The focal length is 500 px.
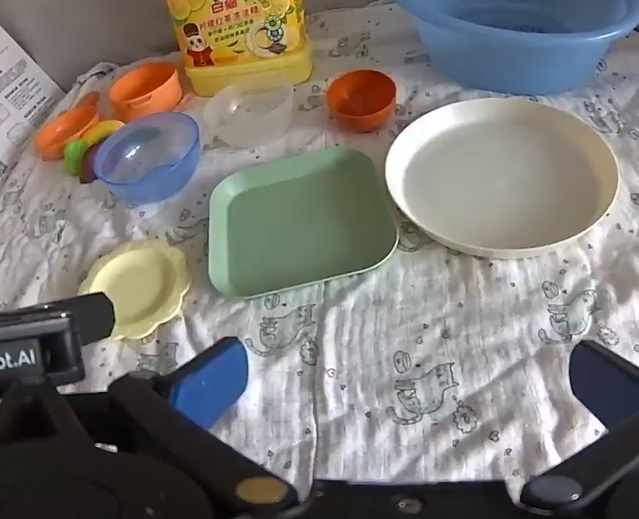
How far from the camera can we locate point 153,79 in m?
0.585

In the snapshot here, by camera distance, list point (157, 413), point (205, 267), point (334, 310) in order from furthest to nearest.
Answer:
point (205, 267) → point (334, 310) → point (157, 413)

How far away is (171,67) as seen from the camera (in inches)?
22.24

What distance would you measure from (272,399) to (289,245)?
12.8 centimetres

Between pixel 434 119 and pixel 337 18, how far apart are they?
0.243 m

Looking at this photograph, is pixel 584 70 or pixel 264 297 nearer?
pixel 264 297

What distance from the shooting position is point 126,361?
341mm

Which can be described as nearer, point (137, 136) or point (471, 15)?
point (137, 136)

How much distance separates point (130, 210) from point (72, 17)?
454 millimetres

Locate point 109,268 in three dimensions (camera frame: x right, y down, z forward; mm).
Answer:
(-176, 10, 392)

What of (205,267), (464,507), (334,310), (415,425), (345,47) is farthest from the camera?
(345,47)

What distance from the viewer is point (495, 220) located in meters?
0.358

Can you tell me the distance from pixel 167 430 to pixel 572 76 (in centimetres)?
48.4

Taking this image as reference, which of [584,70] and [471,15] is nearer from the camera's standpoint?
[584,70]

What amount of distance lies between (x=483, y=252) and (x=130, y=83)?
19.23 inches

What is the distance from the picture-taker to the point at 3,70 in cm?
66.1

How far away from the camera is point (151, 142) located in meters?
0.468

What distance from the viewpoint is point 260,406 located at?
0.982 feet

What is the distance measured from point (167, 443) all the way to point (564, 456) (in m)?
0.240

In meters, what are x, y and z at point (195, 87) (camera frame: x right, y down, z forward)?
(-0.153, -0.200, 0.559)

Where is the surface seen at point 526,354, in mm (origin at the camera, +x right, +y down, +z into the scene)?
(123, 60, 281)

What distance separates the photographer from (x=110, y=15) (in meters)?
0.653

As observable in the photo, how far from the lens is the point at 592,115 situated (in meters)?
0.415
